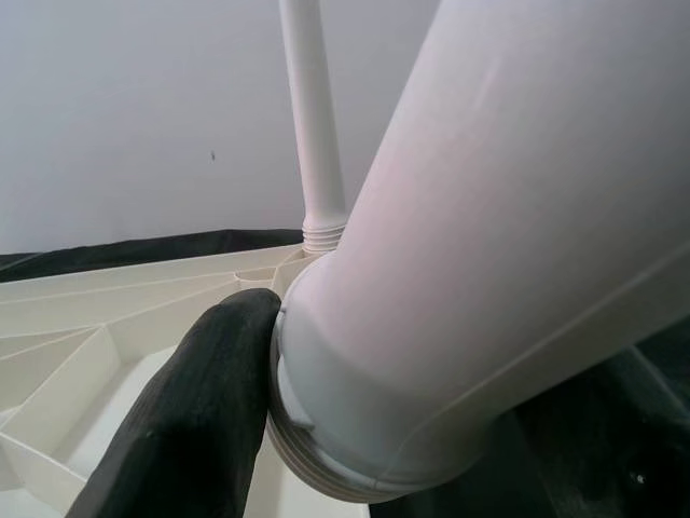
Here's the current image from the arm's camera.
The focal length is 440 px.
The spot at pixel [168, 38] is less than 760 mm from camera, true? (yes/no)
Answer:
Yes.
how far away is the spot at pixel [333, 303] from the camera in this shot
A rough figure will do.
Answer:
Seen from the camera, the spot at pixel [333, 303] lies at a depth of 62 mm.
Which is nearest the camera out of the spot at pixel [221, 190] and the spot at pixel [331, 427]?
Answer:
The spot at pixel [221, 190] and the spot at pixel [331, 427] differ in depth, and the closer of them is the spot at pixel [331, 427].
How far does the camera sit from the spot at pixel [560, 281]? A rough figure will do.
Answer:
Seen from the camera, the spot at pixel [560, 281] lies at a depth of 51 mm.
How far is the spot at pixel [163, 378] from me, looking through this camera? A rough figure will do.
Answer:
The estimated depth of the spot at pixel [163, 378] from the camera is 62 mm.
